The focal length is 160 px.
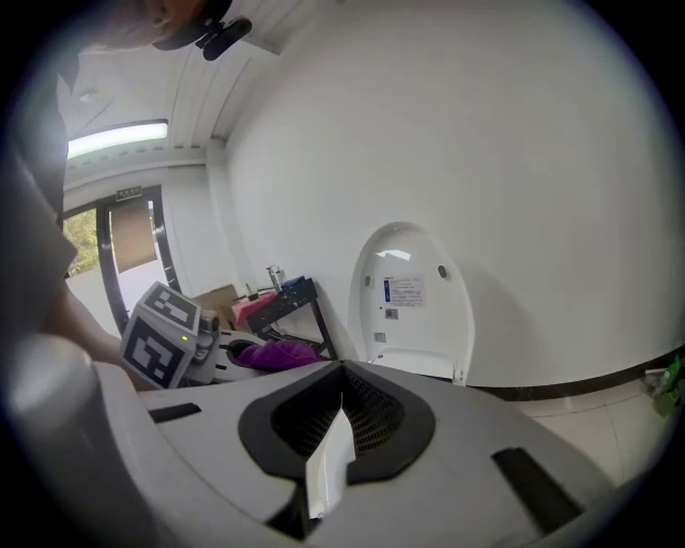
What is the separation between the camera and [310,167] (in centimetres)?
75.4

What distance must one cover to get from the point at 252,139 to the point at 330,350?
69.31 inches

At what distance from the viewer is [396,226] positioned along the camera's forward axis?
51.4 cm

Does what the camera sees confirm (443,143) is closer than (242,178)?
Yes

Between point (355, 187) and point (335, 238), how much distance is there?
26.4 cm

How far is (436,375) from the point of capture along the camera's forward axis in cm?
43.0

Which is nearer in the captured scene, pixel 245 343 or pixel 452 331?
pixel 245 343

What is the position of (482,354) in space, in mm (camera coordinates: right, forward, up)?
(583, 517, -340)

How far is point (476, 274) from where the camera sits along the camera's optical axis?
1.565ft

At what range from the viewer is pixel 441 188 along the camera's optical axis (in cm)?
46.6

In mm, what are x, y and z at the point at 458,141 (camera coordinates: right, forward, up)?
(377, 375, 437)

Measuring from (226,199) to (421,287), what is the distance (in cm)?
186.0

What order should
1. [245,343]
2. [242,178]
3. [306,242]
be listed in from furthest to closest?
[242,178] → [306,242] → [245,343]

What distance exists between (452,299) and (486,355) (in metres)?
0.37

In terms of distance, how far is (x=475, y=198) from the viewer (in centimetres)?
41.1

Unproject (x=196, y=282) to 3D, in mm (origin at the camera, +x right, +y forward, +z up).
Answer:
(-1539, 1343, -81)

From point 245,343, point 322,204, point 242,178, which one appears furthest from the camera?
point 242,178

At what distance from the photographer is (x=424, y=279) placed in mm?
497

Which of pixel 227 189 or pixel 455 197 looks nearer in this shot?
pixel 455 197

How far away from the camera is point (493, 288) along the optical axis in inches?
17.62

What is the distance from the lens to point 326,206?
30.43 inches

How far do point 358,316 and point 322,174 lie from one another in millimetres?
690

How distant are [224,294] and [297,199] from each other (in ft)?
4.42
